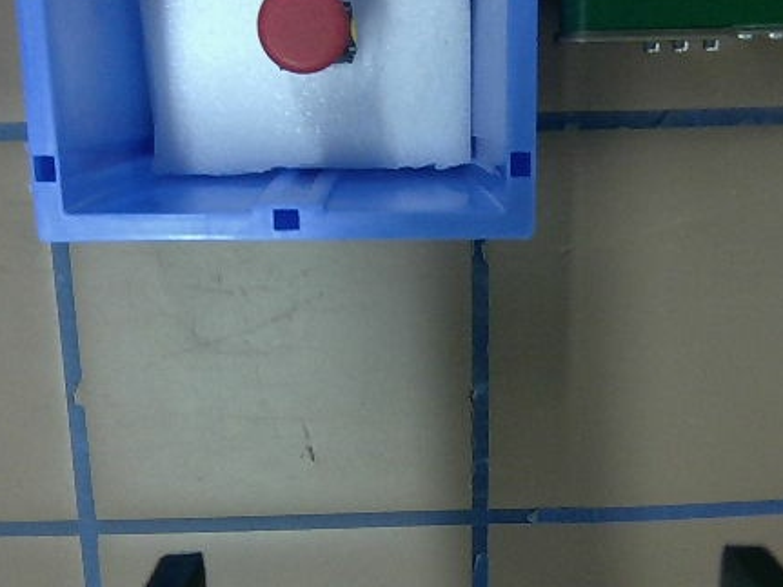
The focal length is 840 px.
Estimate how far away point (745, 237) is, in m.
0.49
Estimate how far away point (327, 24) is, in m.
0.35
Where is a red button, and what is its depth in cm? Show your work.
Pixel: (304, 20)
Endpoints: (263, 46), (344, 5)
Size in the image = sqrt((344 - 263)**2 + (46 - 5)**2) = 91 px
Actual size ~ 3.8 cm
Distance = focal length * actual size / size in the image = 840 * 3.8 / 91 = 35.1 cm
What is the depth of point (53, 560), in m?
0.52
